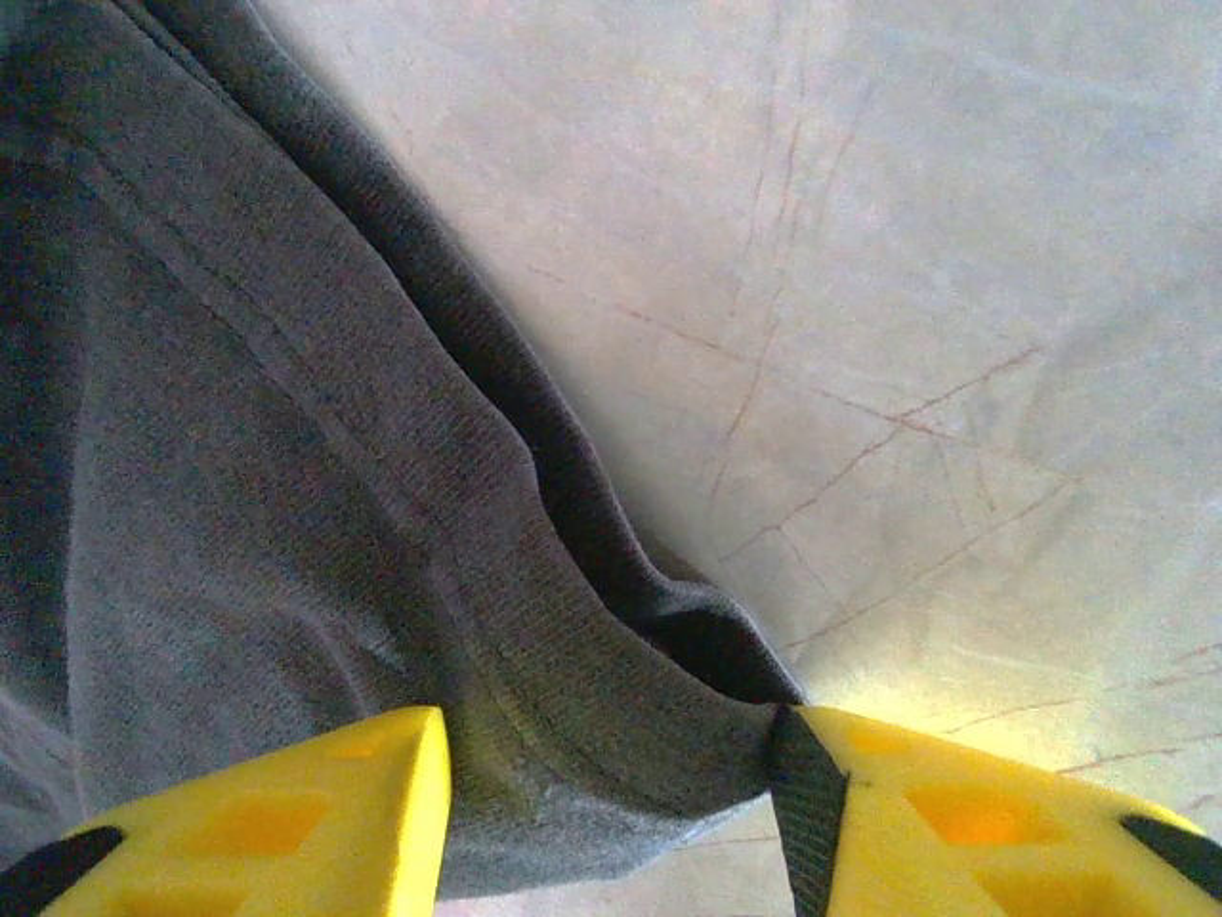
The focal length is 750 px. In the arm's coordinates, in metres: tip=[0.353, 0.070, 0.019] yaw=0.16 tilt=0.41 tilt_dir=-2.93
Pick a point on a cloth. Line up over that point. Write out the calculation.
Cloth: at (308, 505)
Spot straight below the gripper: (614, 744)
Error right in the image: about -0.037 m
Error up in the image: about 0.028 m
Image right, in the arm's axes = (cos(yaw), sin(yaw)) = (cos(0.16), sin(0.16)) = (0.987, 0.159)
Image up, in the arm's axes = (-sin(yaw), cos(yaw)) = (-0.159, 0.987)
Move = error right * image right + error up * image up = -0.037 * (0.987, 0.159) + 0.028 * (-0.159, 0.987) = (-0.041, 0.022) m
Target = tip + move = (0.353, 0.070) + (-0.041, 0.022) = (0.312, 0.092) m
Length of the move = sqrt((-0.041)^2 + 0.022^2) = 0.047 m
Lined up already (within 0.02 m)? 0.047 >= 0.02, so no
